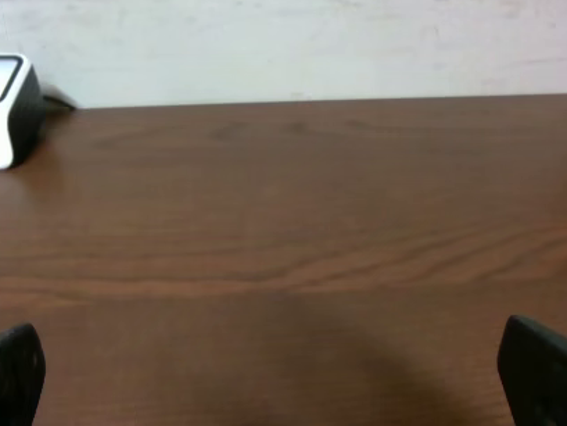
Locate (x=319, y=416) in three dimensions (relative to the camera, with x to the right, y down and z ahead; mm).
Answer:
(20, 114, 256)

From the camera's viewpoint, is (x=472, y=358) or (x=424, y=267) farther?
(x=424, y=267)

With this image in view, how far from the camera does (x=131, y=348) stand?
0.942 feet

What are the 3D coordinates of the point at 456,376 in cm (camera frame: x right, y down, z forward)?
(10.4, 9.9, 27.9)

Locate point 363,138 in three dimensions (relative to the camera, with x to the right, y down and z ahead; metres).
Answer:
(0.093, -0.088, 0.530)

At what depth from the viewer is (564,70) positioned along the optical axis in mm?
624

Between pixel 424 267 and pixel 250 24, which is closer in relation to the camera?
pixel 424 267

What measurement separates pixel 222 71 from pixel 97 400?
43.2cm

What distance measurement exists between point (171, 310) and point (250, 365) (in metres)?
0.072

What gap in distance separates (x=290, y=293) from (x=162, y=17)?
1.265ft

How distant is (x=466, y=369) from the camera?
28.3 centimetres

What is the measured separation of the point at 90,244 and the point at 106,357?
0.117 m

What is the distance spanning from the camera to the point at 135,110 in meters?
0.582

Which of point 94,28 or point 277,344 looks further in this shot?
point 94,28

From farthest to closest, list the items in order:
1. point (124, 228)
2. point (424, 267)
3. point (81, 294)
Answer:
point (124, 228), point (424, 267), point (81, 294)

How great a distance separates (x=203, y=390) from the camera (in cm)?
26.6

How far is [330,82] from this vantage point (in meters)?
0.600

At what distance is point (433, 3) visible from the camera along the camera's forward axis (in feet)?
1.816

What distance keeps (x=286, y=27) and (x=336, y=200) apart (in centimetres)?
25.6

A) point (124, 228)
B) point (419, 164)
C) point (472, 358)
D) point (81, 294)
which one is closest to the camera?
point (472, 358)

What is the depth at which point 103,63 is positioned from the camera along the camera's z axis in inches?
21.78

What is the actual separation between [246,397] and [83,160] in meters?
0.333

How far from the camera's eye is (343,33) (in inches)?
22.21
